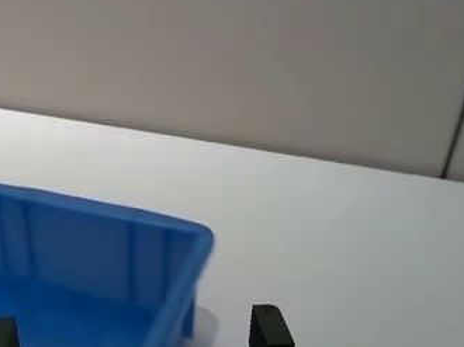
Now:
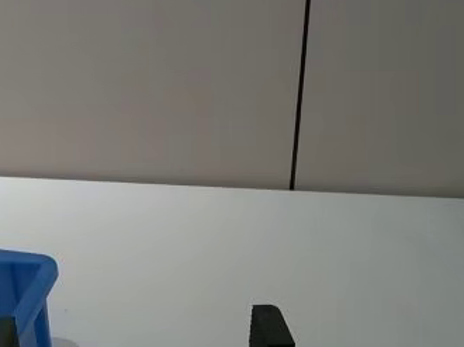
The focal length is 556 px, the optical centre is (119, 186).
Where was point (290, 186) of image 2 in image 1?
[444, 171]
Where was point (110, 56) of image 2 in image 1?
[267, 15]
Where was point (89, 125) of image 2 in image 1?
[232, 86]
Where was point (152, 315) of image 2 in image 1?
[294, 297]
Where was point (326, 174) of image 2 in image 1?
out of view
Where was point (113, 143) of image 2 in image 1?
[254, 108]
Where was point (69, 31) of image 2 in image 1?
out of view
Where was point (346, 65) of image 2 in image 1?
out of view
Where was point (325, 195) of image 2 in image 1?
out of view
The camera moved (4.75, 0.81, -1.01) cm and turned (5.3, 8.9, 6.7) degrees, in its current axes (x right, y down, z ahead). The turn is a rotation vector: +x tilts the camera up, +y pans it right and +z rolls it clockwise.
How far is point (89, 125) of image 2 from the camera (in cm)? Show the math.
In image 1: (232, 86)
Lens distortion: small
With the camera's turn undone = (232, 86) rotated by (-5.3, -8.9, -6.7) degrees = (134, 133)
Shift in x = 134 - 89 = 45 px
Pixels from centre = 134 - 119 = 15 px
Depth = (focal length * move right - pixels from centre * move ahead) / shift = (556 * 4.75 - 15 * (-1.01)) / 45 = (2641 - (-15.15)) / 45 = 2656.15 / 45 = 59.0 cm
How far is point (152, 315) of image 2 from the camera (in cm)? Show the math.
In image 1: (294, 297)
Lens distortion: small
With the camera's turn undone = (294, 297) rotated by (-5.3, -8.9, -6.7) degrees = (220, 330)
Shift in x = 220 - 152 = 68 px
Pixels from centre = 220 - 119 = 101 px
Depth = (focal length * move right - pixels from centre * move ahead) / shift = (556 * 4.75 - 101 * (-1.01)) / 68 = (2641 - (-102.01)) / 68 = 2743.01 / 68 = 40.3 cm
